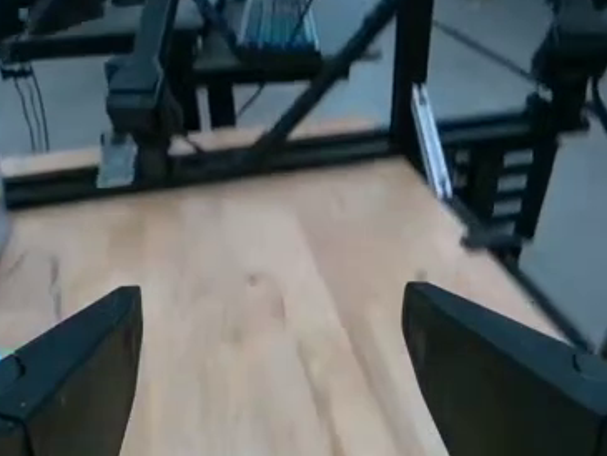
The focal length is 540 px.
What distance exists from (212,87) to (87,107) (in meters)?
2.428

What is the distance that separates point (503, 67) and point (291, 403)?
329.7cm

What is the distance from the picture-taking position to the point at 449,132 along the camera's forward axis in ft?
2.762

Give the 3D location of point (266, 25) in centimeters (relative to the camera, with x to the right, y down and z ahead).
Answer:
(-7.4, -40.3, 106.0)

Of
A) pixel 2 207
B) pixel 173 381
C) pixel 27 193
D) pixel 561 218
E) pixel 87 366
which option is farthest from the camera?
pixel 561 218

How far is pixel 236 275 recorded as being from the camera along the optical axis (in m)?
0.592

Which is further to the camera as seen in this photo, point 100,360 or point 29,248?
point 29,248

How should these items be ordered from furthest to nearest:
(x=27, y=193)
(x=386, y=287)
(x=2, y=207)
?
(x=27, y=193) > (x=2, y=207) > (x=386, y=287)

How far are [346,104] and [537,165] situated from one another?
30.8 centimetres

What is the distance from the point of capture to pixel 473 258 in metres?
0.617

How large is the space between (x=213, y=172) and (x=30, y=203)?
26.1 cm

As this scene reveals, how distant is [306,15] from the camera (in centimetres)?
113.4

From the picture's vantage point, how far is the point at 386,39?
730 mm

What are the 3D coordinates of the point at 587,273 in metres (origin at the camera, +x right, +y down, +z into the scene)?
(0.883, 0.141, 1.856)

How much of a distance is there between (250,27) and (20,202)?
22.89 inches

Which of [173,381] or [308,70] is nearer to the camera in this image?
[173,381]

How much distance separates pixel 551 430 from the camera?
0.071 m

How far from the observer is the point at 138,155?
740 millimetres

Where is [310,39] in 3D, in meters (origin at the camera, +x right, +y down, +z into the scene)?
(0.010, -0.350, 0.998)

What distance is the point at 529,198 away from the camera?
0.895m

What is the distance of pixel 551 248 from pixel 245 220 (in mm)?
1567

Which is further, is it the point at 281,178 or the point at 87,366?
the point at 281,178

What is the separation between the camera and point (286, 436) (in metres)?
0.432
